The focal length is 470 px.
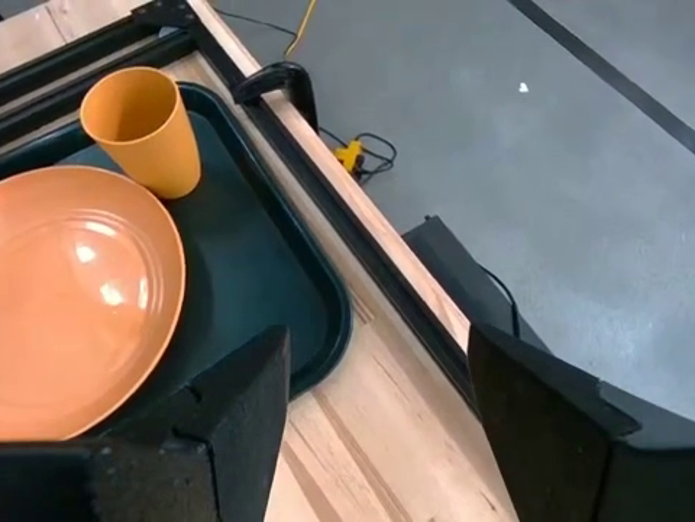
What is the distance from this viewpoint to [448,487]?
345 millimetres

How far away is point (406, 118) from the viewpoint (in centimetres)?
154.4

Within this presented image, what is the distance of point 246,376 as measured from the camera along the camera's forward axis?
7.5 centimetres

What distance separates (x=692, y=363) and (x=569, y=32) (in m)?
1.18

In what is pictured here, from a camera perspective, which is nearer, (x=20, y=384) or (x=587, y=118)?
(x=20, y=384)

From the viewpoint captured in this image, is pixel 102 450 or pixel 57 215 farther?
pixel 57 215

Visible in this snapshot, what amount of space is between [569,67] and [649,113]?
30.0 cm

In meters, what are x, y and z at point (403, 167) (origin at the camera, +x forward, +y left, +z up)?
(1.466, -0.173, 0.291)

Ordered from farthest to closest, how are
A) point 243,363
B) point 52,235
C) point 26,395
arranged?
point 52,235, point 26,395, point 243,363

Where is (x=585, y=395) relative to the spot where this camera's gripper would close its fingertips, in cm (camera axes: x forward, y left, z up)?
(-3.9, -2.8, -0.1)

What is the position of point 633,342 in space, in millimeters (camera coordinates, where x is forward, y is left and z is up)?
(1222, -743, -212)

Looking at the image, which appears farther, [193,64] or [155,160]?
[193,64]

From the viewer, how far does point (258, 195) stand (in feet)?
1.45

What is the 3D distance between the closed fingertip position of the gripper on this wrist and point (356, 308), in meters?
0.29

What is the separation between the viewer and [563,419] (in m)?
0.07

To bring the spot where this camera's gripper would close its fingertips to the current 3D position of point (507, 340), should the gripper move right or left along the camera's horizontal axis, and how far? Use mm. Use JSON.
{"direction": "right", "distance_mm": 24}

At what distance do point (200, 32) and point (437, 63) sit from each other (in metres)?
1.29

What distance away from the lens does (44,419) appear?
35.1cm

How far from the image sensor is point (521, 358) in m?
0.09

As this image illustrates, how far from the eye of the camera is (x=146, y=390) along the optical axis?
0.37m

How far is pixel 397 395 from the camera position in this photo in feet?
1.22

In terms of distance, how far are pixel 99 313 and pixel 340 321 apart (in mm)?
206

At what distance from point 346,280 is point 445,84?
1.38 metres

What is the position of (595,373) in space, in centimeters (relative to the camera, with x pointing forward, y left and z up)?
(119.2, -63.0, -28.4)

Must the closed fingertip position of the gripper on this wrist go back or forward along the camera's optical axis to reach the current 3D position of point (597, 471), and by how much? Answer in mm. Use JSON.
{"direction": "back", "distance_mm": 47}

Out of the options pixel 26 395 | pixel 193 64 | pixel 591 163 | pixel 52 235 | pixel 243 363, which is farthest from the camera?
pixel 591 163

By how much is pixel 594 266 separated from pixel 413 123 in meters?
0.70
